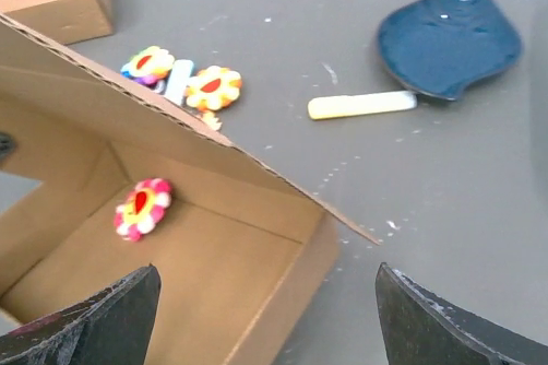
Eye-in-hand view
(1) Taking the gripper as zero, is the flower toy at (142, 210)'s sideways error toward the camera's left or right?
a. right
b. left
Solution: b.
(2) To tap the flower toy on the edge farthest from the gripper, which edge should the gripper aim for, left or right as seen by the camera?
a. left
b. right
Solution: a.
